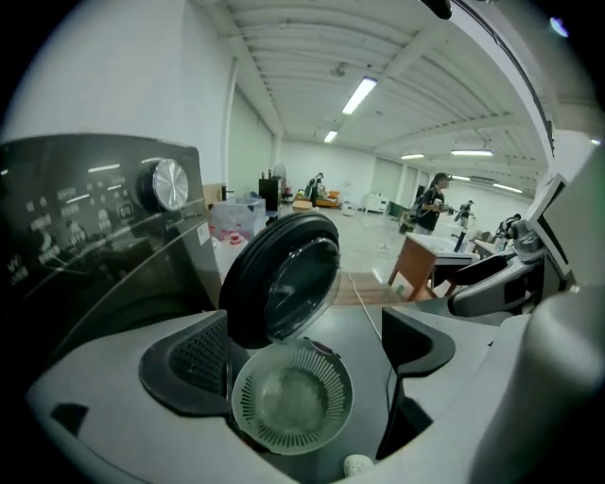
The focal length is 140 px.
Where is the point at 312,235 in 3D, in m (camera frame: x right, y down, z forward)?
(0.016, -0.013, 0.356)

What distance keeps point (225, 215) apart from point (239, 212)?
0.552ft

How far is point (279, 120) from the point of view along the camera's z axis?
3.450m

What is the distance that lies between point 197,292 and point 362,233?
3.608 metres

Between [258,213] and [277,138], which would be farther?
[277,138]

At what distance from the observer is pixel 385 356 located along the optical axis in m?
0.589

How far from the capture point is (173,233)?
14.7 centimetres

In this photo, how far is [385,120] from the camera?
2.547m

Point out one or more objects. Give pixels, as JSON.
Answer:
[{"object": "basket", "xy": [291, 396]}]

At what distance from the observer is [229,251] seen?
82.6 cm

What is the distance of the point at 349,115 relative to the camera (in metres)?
2.652

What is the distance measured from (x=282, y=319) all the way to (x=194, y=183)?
1.225 ft

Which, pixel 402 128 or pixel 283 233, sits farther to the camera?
pixel 402 128

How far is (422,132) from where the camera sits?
95.92 inches

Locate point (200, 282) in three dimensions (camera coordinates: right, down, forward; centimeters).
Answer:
(-19.3, 7.5, 22.2)

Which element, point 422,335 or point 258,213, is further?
point 258,213

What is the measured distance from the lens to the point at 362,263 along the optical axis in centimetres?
204.7

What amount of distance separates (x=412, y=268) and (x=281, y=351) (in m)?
1.161
